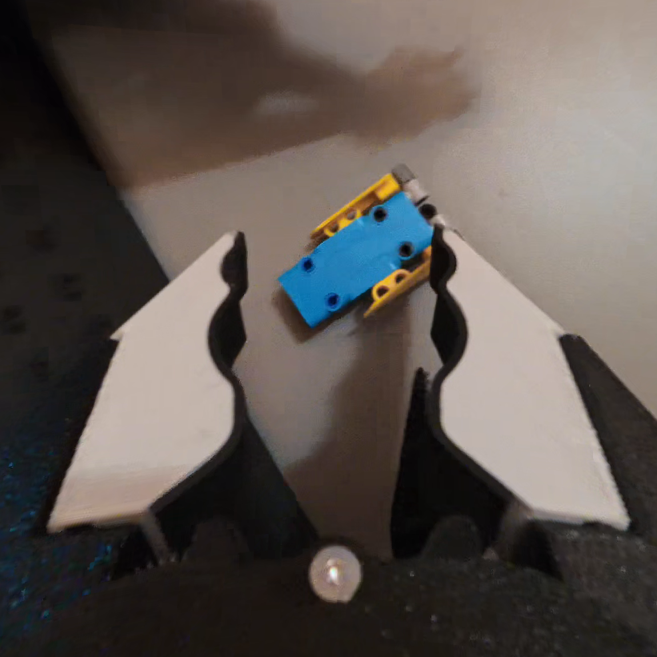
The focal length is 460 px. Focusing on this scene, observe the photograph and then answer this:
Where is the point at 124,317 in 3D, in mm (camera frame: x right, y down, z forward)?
(-73, -5, 170)

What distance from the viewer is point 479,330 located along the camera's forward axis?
9.2 cm

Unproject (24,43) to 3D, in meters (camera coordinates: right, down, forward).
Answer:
(-0.135, -0.128, 0.195)

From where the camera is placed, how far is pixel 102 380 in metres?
0.084

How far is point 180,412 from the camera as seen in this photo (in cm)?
7.8

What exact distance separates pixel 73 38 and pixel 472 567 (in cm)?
25.5

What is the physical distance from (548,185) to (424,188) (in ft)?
0.156

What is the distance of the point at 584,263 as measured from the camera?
0.554 ft

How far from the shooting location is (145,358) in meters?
0.088

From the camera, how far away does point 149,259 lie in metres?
0.181

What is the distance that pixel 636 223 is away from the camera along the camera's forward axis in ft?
0.546

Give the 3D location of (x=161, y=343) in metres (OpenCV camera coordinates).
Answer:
(-0.032, 0.002, 0.091)

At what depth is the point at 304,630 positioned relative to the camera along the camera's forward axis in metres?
0.051

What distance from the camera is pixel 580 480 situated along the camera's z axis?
6.7 centimetres
